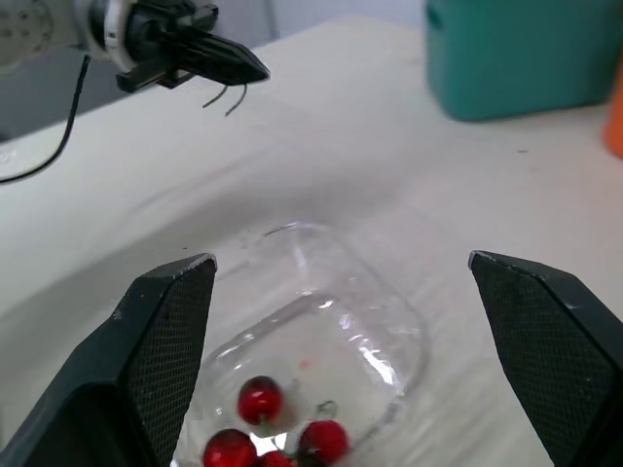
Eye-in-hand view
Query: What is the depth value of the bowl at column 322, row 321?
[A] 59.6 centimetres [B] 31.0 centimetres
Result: [B] 31.0 centimetres
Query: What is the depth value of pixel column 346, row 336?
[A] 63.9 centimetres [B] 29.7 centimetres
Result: [B] 29.7 centimetres
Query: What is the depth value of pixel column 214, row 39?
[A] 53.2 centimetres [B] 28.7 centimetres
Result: [B] 28.7 centimetres
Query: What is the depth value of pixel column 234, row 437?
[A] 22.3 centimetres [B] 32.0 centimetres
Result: [A] 22.3 centimetres
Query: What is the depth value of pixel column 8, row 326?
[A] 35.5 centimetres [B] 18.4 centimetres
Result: [A] 35.5 centimetres
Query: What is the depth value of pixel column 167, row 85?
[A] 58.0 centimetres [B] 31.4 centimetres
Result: [B] 31.4 centimetres
